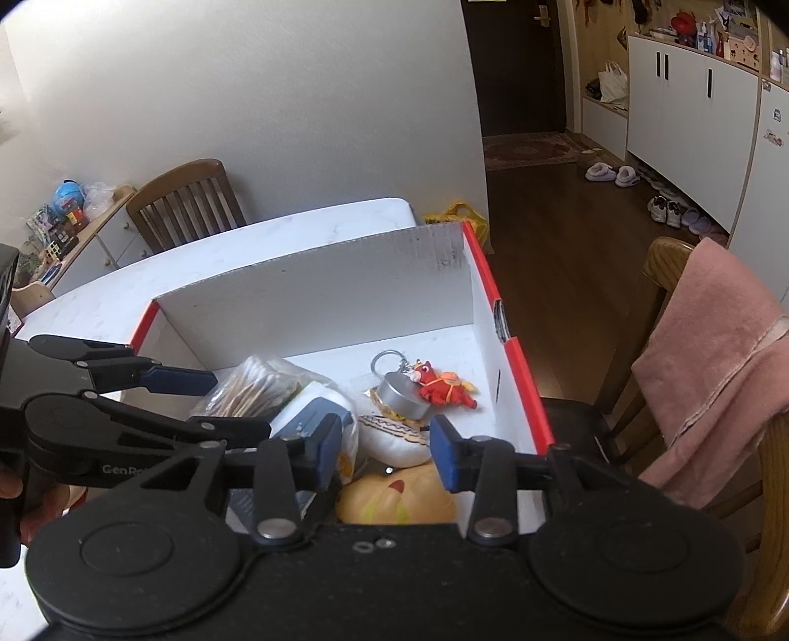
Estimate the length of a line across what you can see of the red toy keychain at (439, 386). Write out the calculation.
Actual size ~ 5.5 cm
Edges: (410, 373), (477, 403)
Apparent size = sqrt((477 - 410)**2 + (403 - 373)**2) = 73 px
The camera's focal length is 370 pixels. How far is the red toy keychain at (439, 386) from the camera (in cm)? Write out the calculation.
Distance = focal length * actual size / apparent size = 370 * 5.5 / 73 = 27.9 cm
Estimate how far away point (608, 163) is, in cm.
188.4
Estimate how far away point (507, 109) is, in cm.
228.7
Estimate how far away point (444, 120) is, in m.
1.05
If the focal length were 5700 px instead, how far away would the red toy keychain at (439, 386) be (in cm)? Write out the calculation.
Distance = focal length * actual size / apparent size = 5700 * 5.5 / 73 = 429.5 cm
